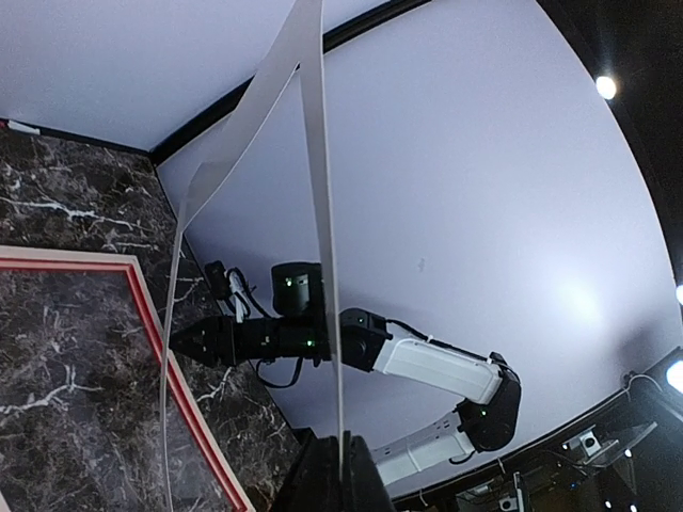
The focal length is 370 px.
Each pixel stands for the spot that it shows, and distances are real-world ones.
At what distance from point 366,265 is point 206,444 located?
1.462 feet

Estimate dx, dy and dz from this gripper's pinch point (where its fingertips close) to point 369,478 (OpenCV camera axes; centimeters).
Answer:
(0.6, -0.7, -2.4)

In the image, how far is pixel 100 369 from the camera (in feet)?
1.23

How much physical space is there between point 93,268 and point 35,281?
105mm

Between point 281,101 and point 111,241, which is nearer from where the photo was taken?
point 111,241

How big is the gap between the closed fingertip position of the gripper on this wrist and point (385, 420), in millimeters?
741

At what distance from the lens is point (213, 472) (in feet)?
1.48

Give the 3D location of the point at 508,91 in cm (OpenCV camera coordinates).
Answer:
(36.3, -34.3, 64.2)

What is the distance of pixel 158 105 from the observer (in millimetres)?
611

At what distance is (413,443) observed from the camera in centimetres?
50.4

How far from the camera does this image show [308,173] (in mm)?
733

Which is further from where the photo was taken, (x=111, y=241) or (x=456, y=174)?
(x=456, y=174)

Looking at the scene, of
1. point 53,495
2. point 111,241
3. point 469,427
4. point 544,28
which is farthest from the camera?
point 544,28

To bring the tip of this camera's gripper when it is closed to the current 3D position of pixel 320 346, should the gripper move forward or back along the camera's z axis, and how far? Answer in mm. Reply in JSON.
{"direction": "forward", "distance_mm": 362}

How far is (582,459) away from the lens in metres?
0.63

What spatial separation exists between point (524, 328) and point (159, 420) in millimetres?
683

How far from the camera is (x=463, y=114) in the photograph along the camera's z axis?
66.6cm

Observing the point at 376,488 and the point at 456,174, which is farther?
the point at 456,174

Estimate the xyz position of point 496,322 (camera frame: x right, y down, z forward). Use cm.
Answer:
(33.5, 13.3, 68.8)

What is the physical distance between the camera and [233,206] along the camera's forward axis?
768mm

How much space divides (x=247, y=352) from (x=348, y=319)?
141 mm

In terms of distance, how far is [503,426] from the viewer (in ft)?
1.44

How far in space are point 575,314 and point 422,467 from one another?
18.05 inches

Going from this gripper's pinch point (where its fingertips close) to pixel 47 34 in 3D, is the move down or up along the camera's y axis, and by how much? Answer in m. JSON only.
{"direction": "up", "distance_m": 0.334}

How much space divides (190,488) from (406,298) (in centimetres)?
51.8

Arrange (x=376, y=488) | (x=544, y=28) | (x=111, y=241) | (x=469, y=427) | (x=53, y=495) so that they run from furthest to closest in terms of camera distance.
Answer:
(x=544, y=28) > (x=111, y=241) > (x=469, y=427) > (x=53, y=495) > (x=376, y=488)

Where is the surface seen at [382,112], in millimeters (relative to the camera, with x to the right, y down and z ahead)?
(102, -293, 697)
